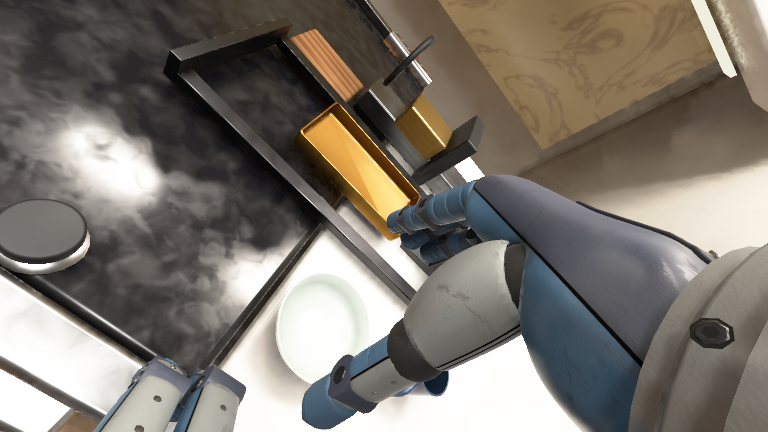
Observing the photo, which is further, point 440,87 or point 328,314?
point 440,87

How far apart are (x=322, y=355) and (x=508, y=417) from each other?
0.539m

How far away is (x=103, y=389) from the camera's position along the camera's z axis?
0.311 metres

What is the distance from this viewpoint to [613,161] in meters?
2.018

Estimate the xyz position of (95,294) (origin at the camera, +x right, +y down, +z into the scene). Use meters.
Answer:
(-0.324, 0.088, 0.354)

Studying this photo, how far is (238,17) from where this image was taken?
0.667 m

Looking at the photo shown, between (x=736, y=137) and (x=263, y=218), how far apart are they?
7.181 feet

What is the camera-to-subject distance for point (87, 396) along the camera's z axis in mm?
302

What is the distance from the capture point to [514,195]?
0.307 ft

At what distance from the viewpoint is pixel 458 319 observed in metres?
0.078

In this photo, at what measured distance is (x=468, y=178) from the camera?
1104mm

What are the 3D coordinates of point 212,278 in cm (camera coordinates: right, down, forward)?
(-24.0, 8.7, 44.1)

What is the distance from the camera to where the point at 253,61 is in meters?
0.648

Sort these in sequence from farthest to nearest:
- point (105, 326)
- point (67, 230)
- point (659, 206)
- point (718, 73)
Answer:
point (718, 73)
point (659, 206)
point (105, 326)
point (67, 230)

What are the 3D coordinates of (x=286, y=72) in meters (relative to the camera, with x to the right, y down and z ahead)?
(-0.217, -0.319, 0.701)

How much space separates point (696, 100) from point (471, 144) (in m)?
2.107

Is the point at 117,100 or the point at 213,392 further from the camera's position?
the point at 117,100

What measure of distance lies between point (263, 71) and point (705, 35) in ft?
6.711

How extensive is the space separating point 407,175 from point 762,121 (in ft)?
6.235

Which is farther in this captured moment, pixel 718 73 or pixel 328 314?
pixel 718 73

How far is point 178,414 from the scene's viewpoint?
119 mm

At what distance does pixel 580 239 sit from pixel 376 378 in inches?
2.68

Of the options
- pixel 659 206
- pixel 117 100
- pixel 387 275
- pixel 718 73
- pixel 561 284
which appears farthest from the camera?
pixel 718 73
